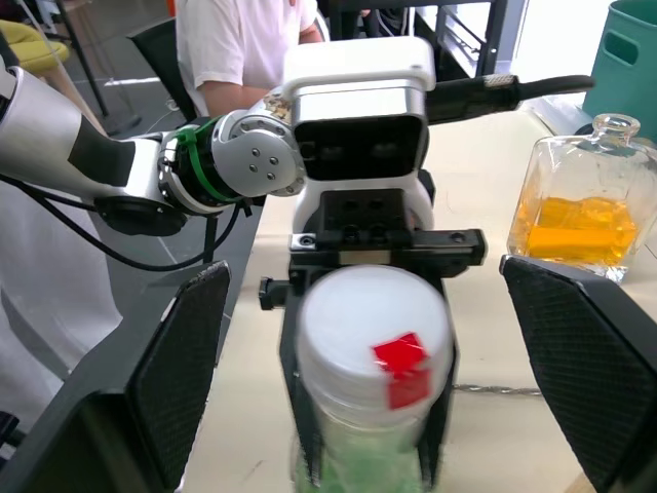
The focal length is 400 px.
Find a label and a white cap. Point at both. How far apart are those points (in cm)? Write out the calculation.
Label: pixel (400, 356), depth ≈ 8.2 cm
White cap: pixel (359, 308), depth ≈ 9.2 cm
Gap in the image plane ≈ 1.1 cm
Depth gap = 9.2 - 8.2 = 1.0 cm
Distance = sqrt(gap in the image plane^2 + depth gap^2) = sqrt(1.1^2 + 1.0^2) = 1.5 cm
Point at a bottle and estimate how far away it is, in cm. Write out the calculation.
Pixel: (375, 341)
Edge pixels: (301, 378), (447, 378)
Size in the image = 447 - 301 = 146 px
True size ≈ 3.4 cm
Distance = focal length * true size / size in the image = 400 * 3.4 / 146 = 9.3 cm
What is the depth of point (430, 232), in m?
0.146
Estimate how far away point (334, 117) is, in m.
0.113
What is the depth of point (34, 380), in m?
0.793
